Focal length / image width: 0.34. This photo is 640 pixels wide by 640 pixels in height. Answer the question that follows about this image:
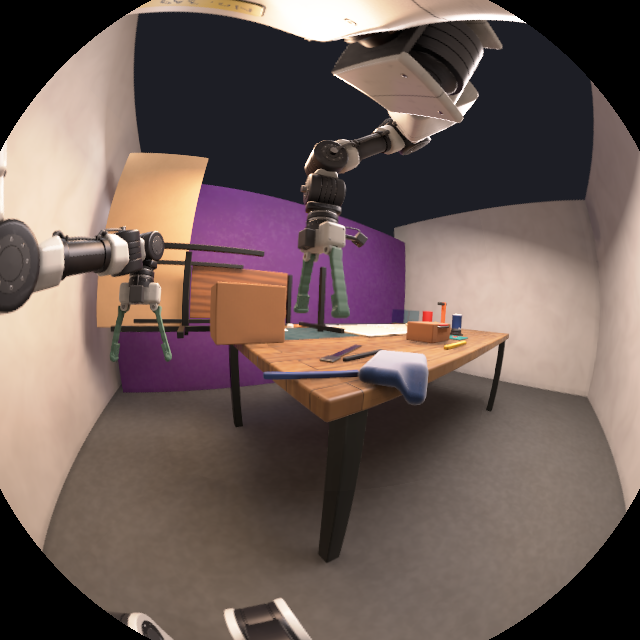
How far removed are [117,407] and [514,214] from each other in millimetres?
5206

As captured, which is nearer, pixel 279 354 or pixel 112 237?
pixel 112 237

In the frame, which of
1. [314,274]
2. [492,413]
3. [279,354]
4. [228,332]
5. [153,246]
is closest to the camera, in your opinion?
[153,246]

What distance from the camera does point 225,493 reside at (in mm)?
753

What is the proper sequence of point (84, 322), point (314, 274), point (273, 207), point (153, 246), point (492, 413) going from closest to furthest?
point (153, 246) < point (84, 322) < point (492, 413) < point (273, 207) < point (314, 274)

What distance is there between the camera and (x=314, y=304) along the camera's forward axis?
8.815 ft

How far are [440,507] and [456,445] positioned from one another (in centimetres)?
62.5

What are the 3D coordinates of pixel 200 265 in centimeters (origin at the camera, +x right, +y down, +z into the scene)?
(-76.5, -34.9, 122.3)

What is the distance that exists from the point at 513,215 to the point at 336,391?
3647 mm

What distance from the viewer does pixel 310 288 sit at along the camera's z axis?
8.655ft

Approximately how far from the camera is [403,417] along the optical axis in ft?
5.44

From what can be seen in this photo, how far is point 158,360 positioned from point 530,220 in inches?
193.21

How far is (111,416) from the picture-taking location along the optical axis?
41.32 inches

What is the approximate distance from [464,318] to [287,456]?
3.12 metres

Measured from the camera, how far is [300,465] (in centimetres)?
106.2

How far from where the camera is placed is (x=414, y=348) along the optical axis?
80.4 cm

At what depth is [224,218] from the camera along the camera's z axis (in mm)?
1981

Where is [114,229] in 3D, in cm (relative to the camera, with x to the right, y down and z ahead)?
(-38.4, -16.9, 25.3)

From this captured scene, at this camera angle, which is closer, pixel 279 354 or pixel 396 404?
pixel 279 354

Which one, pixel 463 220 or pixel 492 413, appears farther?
pixel 463 220

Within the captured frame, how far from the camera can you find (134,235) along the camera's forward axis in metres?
0.29

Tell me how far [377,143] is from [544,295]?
3175 mm

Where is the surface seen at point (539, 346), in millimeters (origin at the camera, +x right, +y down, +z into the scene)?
(2940, 355, 1845)
